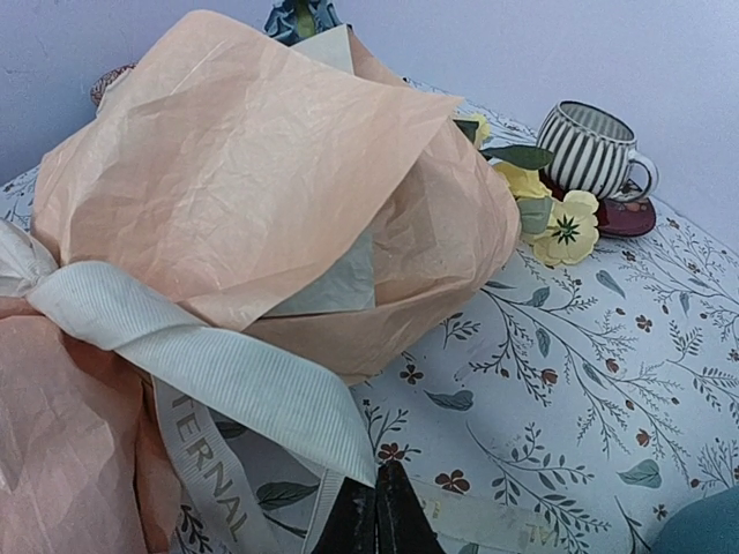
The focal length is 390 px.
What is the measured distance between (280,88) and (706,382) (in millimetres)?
334

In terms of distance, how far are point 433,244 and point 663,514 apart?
0.690 ft

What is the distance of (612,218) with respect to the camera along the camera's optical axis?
31.3 cm

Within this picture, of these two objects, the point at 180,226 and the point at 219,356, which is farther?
the point at 180,226

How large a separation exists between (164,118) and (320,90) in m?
0.05

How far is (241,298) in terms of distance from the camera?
0.09m

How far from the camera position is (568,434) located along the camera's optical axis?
0.20 meters

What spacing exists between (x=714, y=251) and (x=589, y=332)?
0.864ft

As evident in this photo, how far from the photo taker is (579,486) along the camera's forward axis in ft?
0.57

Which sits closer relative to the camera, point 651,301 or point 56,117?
point 651,301

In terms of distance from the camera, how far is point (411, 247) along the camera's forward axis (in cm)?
16.2

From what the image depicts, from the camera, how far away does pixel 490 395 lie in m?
0.21

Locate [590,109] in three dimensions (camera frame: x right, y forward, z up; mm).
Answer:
(229, 342, 173)

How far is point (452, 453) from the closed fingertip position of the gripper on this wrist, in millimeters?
112

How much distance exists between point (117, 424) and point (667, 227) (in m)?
0.49

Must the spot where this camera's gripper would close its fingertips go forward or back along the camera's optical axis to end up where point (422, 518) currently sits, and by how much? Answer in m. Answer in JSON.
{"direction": "back", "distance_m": 0.028}

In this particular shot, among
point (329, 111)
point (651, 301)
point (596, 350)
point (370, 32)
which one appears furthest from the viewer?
point (370, 32)

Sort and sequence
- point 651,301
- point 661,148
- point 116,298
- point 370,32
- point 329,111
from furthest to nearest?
point 370,32
point 661,148
point 651,301
point 329,111
point 116,298

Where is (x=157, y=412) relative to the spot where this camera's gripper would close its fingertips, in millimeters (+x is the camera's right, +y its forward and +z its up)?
(-62, 3, 13)

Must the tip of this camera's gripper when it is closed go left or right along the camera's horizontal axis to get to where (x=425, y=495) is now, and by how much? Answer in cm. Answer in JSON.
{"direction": "right", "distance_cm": 2.5}

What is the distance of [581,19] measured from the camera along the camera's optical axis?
34.8cm

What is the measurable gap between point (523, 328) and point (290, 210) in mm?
199

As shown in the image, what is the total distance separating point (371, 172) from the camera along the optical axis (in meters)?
0.09

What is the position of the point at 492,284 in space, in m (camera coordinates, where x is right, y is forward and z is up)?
(0.087, 0.275, -0.007)

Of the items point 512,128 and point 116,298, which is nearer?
point 116,298

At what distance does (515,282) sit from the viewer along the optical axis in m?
0.28

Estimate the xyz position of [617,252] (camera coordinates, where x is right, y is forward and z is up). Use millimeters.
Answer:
(225, 312, 21)
